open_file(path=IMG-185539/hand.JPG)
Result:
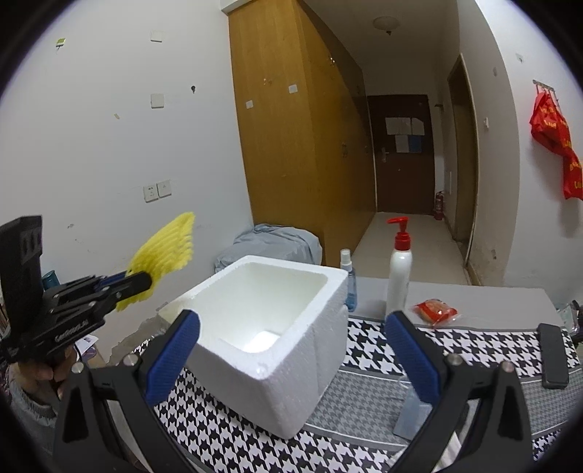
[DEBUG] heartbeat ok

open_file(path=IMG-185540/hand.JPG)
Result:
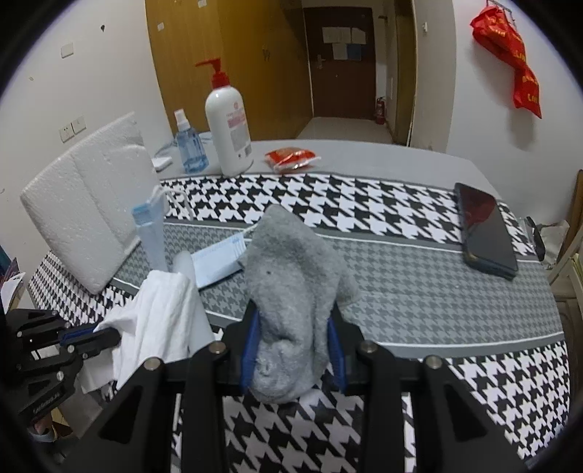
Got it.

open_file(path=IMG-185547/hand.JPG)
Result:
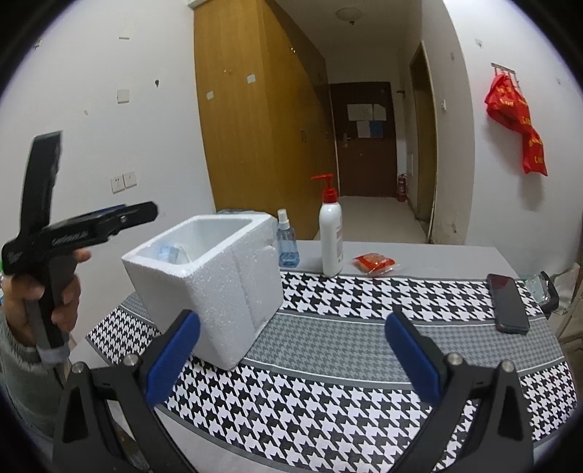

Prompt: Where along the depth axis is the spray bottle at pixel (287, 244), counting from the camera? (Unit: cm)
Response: Roughly 49.2cm

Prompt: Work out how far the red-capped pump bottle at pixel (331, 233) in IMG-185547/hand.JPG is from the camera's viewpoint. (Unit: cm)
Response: Roughly 40.7cm

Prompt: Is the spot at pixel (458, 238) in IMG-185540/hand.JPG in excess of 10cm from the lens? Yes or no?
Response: Yes

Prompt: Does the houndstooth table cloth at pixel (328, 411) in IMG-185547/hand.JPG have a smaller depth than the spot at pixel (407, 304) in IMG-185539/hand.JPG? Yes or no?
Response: Yes

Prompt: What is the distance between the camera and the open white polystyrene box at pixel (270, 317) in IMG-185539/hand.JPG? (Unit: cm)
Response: Roughly 36.5cm

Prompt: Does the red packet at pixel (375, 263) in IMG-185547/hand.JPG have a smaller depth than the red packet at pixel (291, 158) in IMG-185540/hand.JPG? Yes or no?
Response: No

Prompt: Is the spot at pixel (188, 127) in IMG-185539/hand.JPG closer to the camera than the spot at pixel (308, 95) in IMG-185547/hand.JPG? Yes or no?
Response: Yes

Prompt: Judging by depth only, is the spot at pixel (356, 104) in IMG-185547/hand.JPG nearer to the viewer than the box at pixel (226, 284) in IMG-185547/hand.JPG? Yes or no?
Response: No

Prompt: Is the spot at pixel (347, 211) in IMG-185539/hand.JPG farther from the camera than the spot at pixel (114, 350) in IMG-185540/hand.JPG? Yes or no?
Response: Yes

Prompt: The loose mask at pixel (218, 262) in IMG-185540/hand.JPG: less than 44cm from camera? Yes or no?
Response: Yes

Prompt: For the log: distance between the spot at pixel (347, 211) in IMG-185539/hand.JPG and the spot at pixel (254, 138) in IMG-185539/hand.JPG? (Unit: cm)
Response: Roughly 110.3cm

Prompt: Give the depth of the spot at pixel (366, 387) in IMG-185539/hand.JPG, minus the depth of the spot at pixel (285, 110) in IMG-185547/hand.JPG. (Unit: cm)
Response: -124.7cm

